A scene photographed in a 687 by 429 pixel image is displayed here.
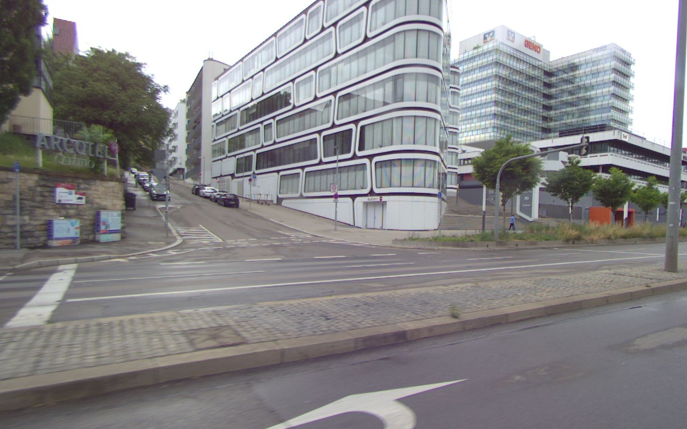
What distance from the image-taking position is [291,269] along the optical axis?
1210 centimetres

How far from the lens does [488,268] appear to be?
1273 cm

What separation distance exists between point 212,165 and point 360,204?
44.6 meters

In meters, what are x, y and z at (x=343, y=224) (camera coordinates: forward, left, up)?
(33.22, -0.04, -0.78)

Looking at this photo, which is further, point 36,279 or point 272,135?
point 272,135

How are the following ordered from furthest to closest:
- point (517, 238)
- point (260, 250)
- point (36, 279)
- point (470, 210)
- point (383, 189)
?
point (470, 210) → point (383, 189) → point (517, 238) → point (260, 250) → point (36, 279)

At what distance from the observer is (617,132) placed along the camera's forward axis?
246 ft

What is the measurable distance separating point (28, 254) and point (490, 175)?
24184 mm

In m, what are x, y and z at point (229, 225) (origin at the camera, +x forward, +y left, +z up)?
(27.72, 7.64, -0.74)

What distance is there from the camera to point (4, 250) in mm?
14513

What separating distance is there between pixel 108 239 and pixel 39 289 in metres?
10.7

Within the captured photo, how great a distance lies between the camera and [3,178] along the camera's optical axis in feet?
52.1

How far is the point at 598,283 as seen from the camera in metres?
8.34

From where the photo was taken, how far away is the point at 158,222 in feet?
87.6

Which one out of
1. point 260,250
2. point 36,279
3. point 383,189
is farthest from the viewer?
point 383,189

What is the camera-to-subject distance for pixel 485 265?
13.5 metres

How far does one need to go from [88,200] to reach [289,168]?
108ft

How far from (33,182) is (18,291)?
409 inches

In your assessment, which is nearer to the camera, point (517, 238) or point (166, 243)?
point (166, 243)

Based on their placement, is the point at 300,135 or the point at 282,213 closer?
the point at 282,213

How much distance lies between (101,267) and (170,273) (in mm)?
2867

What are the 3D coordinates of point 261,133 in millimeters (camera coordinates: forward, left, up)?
(57967, 11406, 10892)

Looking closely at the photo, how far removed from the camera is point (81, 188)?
60.8 ft
